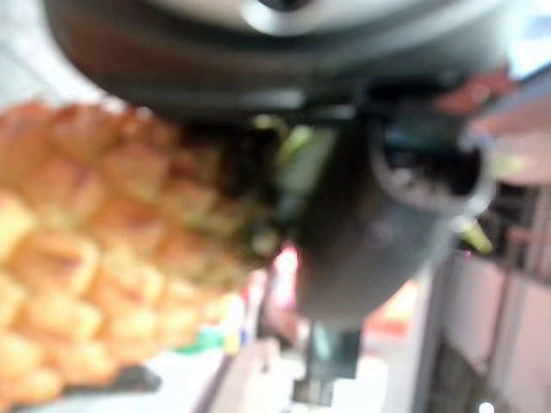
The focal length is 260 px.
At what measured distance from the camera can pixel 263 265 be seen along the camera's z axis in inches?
3.50

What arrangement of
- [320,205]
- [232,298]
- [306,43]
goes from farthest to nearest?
[232,298] > [320,205] > [306,43]

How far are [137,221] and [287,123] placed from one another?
0.161ft

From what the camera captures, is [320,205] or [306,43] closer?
[306,43]

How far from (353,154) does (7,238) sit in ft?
0.29

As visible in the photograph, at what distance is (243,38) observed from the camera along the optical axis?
4.4 centimetres

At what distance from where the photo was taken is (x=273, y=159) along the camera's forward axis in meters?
0.08

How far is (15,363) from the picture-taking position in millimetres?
68

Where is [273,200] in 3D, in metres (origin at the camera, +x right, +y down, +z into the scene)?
(-0.005, -0.005, 0.087)

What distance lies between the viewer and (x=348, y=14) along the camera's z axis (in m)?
0.04

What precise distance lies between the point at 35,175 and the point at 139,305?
1.72 inches

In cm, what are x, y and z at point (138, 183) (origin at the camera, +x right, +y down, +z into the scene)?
(-4.2, -0.9, 7.3)

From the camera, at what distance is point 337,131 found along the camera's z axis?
61mm

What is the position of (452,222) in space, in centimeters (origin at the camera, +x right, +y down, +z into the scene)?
(3.5, 0.1, 5.4)

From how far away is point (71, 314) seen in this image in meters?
0.07

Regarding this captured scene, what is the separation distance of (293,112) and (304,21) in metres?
0.02

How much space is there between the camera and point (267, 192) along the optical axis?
8.6 centimetres

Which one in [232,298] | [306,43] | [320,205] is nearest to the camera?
[306,43]

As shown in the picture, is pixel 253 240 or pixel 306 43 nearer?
pixel 306 43

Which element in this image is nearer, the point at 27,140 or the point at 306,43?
the point at 306,43

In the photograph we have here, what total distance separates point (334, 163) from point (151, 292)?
0.07 meters

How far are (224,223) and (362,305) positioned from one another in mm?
49

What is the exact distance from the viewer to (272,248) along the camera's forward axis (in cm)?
8.7
